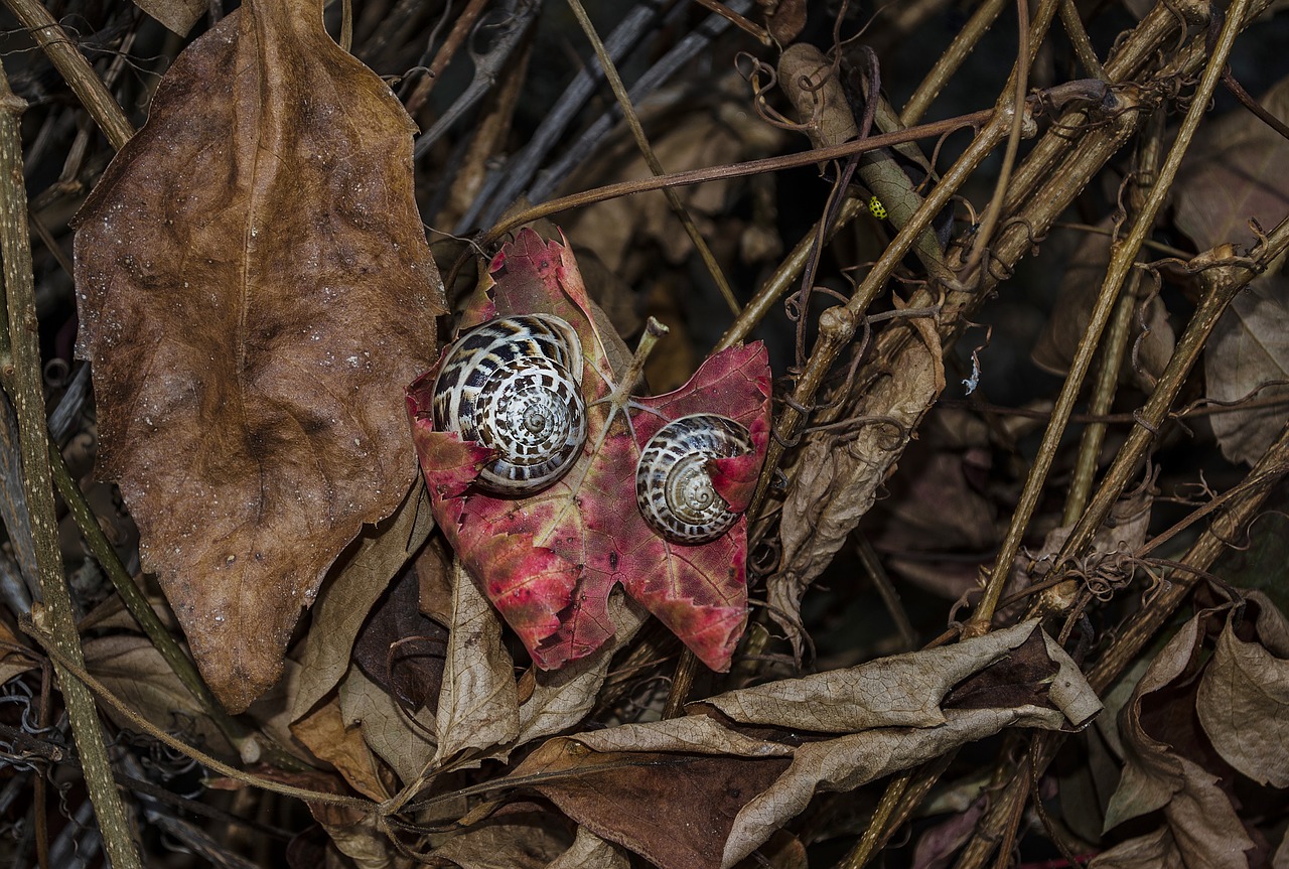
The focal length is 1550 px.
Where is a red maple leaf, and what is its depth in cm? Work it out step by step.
Location: (597, 492)
Edge pixels: (508, 245), (713, 667)
Apparent span = sqrt((713 - 508)**2 + (667 - 245)**2) = 469 px
Actual span ~ 5.1 cm
Depth = focal length * actual span / apparent span = 1550 * 5.1 / 469 = 16.9 cm
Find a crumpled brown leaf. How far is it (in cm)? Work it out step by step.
Location: (796, 745)
Edge pixels: (564, 808), (1073, 668)
Apparent span = sqrt((1073 - 564)**2 + (808 - 668)**2) = 528 px
Actual span ~ 5.7 cm
Depth = focal length * actual span / apparent span = 1550 * 5.7 / 528 = 16.7 cm
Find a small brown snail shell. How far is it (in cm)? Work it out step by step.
Location: (516, 399)
Edge pixels: (503, 317), (530, 492)
Apparent span = sqrt((530 - 503)**2 + (492 - 317)**2) = 177 px
Actual span ~ 1.9 cm
Depth = focal length * actual span / apparent span = 1550 * 1.9 / 177 = 16.6 cm
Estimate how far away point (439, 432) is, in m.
0.163
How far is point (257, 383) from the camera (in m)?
0.168
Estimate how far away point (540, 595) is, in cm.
16.2
